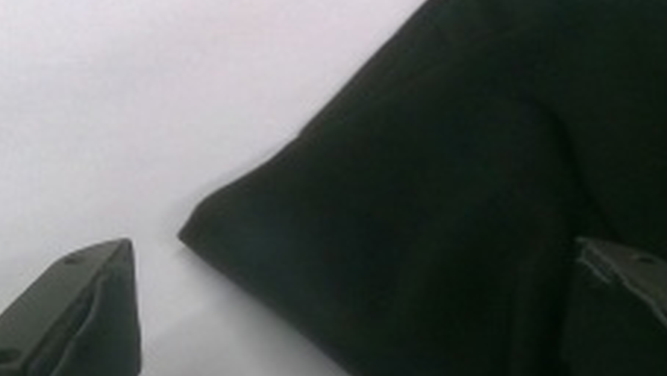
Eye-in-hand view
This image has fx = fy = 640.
Query: Nearer to camera: the spot at pixel (650, 39), or the spot at pixel (74, 215)? Use a full sentence.
Result: Comparing the spot at pixel (650, 39) and the spot at pixel (74, 215), the smaller distance from the camera belongs to the spot at pixel (74, 215).
Query: Nearer to camera: the spot at pixel (600, 351), or the spot at pixel (404, 136)? Use a full sentence.
Result: Comparing the spot at pixel (600, 351) and the spot at pixel (404, 136), the smaller distance from the camera belongs to the spot at pixel (600, 351).
Query: Nearer to camera: the spot at pixel (51, 148), or the spot at pixel (248, 33)? Use a full sentence.
Result: Comparing the spot at pixel (51, 148) and the spot at pixel (248, 33), the smaller distance from the camera belongs to the spot at pixel (51, 148).
Query: What's the camera's distance to the spot at pixel (66, 230)? Roughly is fine. Use a full sentence.
Result: The z-distance from the camera to the spot at pixel (66, 230) is 5 inches.
Query: How much distance lies between the spot at pixel (600, 351) and the spot at pixel (248, 33), point to point? Roughly is fine. Use a full sentence.
Result: Taking depth into account, the spot at pixel (600, 351) and the spot at pixel (248, 33) are 5 inches apart.
Query: dist the spot at pixel (51, 148) to the spot at pixel (404, 136)? Roughly is fine. Use a full sentence.
Result: The vector from the spot at pixel (51, 148) to the spot at pixel (404, 136) has a length of 3 inches.
